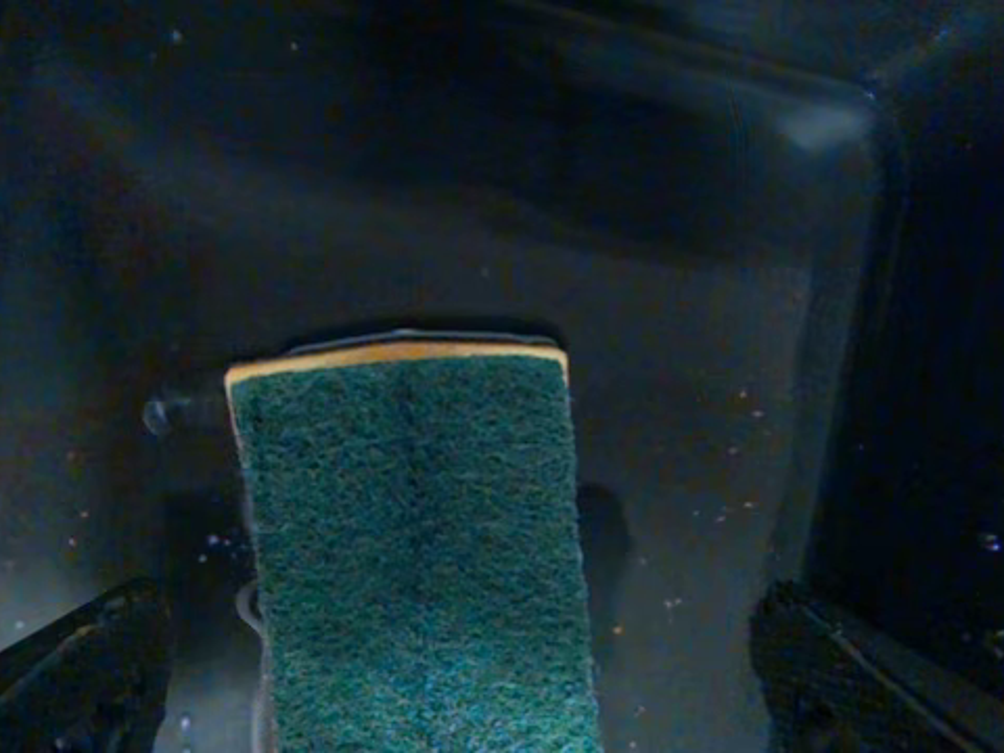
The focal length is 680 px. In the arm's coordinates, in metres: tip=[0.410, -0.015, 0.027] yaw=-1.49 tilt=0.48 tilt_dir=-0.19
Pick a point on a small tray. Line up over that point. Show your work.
Small tray: pixel (837, 249)
Where the gripper would land: (451, 598)
Error right in the image ≈ 0.082 m
Error up in the image ≈ 0.061 m
Image right, in the arm's axes = (cos(yaw), sin(yaw)) = (cos(-1.49), sin(-1.49)) = (0.081, -0.997)
Image up, in the arm's axes = (-sin(yaw), cos(yaw)) = (0.997, 0.081)
Move = error right × image right + error up × image up = 0.082 × (0.081, -0.997) + 0.061 × (0.997, 0.081) = (0.067, -0.077) m
Target = tip + move = (0.410, -0.015) + (0.067, -0.077) = (0.477, -0.092) m
Length of the move = √(0.067² + (-0.077)²) = 0.102 m
Already lined up (within 0.02 m)? 0.102 ≥ 0.02, so no
